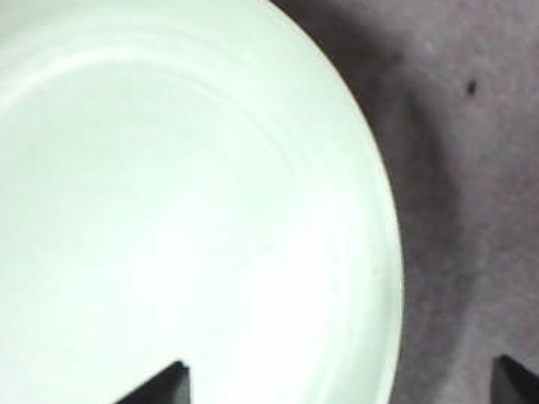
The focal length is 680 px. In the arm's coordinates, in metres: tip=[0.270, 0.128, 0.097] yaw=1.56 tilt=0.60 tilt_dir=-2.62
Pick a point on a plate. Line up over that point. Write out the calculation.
Plate: pixel (115, 174)
Where the gripper would land: (401, 364)
Error right in the image ≈ -0.096 m
Error up in the image ≈ 0.055 m
Image right, in the arm's axes = (cos(yaw), sin(yaw)) = (cos(1.56), sin(1.56)) = (0.011, 1.000)
Image up, in the arm's axes = (-sin(yaw), cos(yaw)) = (-1.000, 0.011)
Move = error right × image right + error up × image up = -0.096 × (0.011, 1.000) + 0.055 × (-1.000, 0.011) = (-0.056, -0.095) m
New position = tip + move = (0.270, 0.128) + (-0.056, -0.095) = (0.214, 0.033) m
Length of the move = √((-0.056)² + (-0.095)²) = 0.110 m
Lined up to begin with (within 0.02 m)? 0.110 ≥ 0.02, so no
